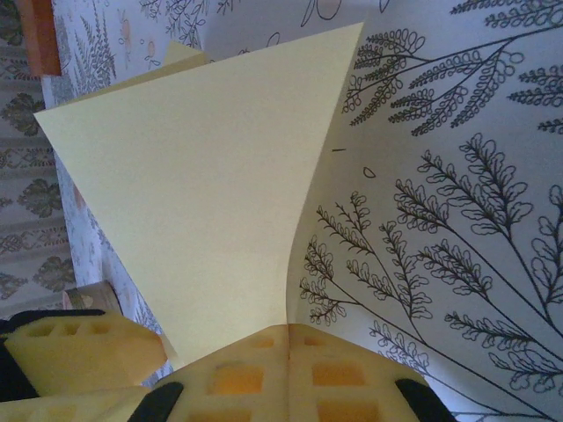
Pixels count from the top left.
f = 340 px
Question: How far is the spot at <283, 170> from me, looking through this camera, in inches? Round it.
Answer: 4 inches or so.

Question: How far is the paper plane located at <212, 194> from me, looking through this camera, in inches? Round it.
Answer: 4 inches or so.

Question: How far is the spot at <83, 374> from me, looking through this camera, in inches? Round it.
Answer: 6 inches or so.

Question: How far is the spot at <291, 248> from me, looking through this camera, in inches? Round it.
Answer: 4 inches or so.

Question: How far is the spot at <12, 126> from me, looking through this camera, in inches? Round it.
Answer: 22 inches or so.

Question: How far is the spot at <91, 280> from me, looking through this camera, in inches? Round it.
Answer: 18 inches or so.

